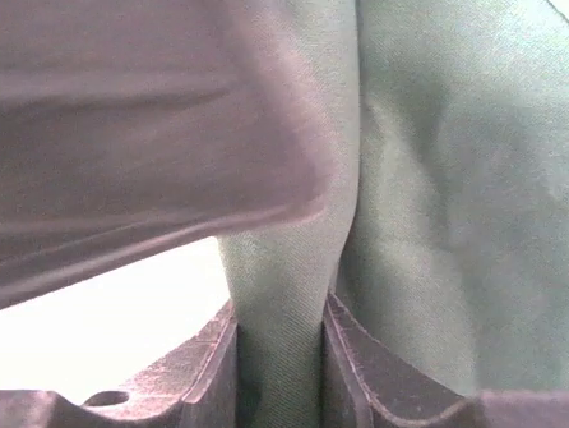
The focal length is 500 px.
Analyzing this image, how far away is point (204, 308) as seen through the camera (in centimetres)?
17.2

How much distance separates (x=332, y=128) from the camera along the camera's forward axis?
0.443 ft

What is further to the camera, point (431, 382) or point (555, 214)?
point (555, 214)

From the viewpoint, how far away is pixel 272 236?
0.412 ft

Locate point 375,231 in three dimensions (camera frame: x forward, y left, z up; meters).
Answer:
(0.144, -0.026, -0.005)

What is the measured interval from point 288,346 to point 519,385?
65 millimetres

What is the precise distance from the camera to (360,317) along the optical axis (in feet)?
0.49

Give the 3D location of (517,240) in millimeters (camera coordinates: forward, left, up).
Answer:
(129, -60, -7)

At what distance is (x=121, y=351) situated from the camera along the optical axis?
0.623ft

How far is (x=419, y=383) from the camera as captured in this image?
80 millimetres

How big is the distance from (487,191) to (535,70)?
1.22 inches

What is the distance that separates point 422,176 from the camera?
137 mm

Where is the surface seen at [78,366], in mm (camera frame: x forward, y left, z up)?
(201, 84, -62)

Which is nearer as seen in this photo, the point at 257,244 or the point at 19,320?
the point at 257,244

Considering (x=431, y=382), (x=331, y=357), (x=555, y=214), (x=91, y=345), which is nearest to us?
(x=431, y=382)

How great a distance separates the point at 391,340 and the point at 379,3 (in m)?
0.10

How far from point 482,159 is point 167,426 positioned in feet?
0.35

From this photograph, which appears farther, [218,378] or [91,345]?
[91,345]

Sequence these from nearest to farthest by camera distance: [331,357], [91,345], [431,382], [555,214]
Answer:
[431,382] < [331,357] < [555,214] < [91,345]

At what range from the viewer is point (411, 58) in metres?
0.14

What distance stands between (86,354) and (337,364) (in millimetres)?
140

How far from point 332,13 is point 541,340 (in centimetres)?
10.3

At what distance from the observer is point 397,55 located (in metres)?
0.14
